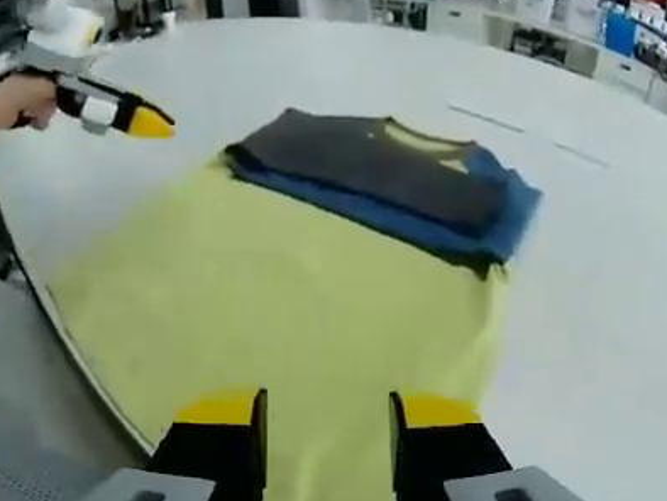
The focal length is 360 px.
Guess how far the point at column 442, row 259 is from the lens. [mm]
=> 283mm
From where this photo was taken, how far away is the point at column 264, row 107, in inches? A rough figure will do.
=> 20in
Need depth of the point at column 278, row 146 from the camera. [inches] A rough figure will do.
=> 16in
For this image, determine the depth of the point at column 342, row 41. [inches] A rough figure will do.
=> 33in
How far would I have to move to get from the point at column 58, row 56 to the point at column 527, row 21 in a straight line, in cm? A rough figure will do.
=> 240cm
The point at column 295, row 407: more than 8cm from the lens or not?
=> yep
